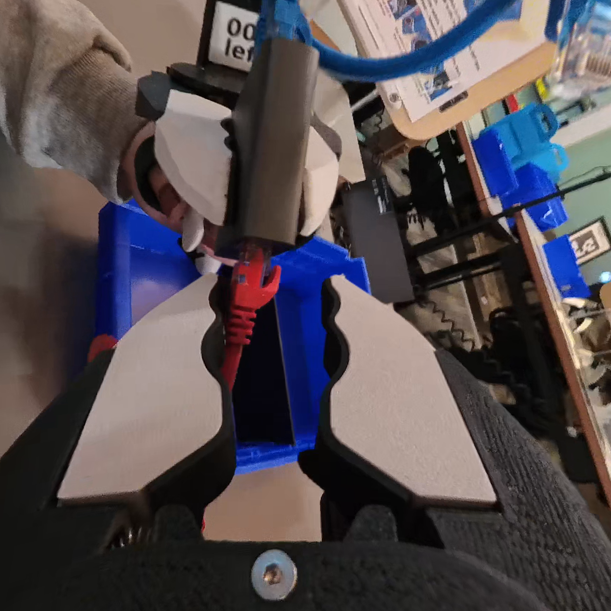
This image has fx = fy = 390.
For this image, determine the depth of the loose blue plug at <601, 26>.
[A] 169 millimeters
[B] 83 millimeters
B
Could you estimate how far the coupler at <270, 152> is from the camera?
[A] 110 millimeters
[B] 197 millimeters
A
Along the viewing direction, how far away is the red plug at <250, 292>?
[A] 61 millimeters
[B] 117 millimeters
B
Pixel <15, 405> and pixel <527, 81>: which is further from the camera?
[A] pixel <527, 81>
[B] pixel <15, 405>
A
camera to pixel <1, 274> distance pls
[A] 131 millimeters
[B] 258 millimeters
B
Please identify which of pixel <170, 226> and pixel <123, 36> is nearest the camera.
[A] pixel <123, 36>
[B] pixel <170, 226>
B
